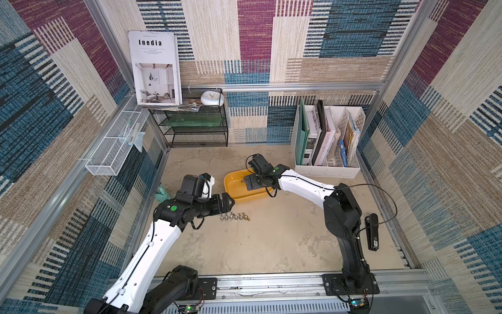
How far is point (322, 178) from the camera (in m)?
1.078
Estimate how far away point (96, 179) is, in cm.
72.4
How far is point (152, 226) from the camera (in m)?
0.476
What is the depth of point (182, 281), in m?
0.611
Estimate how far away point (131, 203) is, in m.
0.918
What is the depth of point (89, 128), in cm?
69.2
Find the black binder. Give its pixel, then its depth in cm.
(320, 103), 97.2 cm
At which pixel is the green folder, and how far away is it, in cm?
(303, 135), 85.6 cm
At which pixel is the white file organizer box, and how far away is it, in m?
(329, 139), 0.958 m
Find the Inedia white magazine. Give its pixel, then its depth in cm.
(158, 81), 80.0 cm
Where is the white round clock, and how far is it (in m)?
(207, 97), 0.918 m
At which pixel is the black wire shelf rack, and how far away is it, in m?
(179, 124), 0.951 m
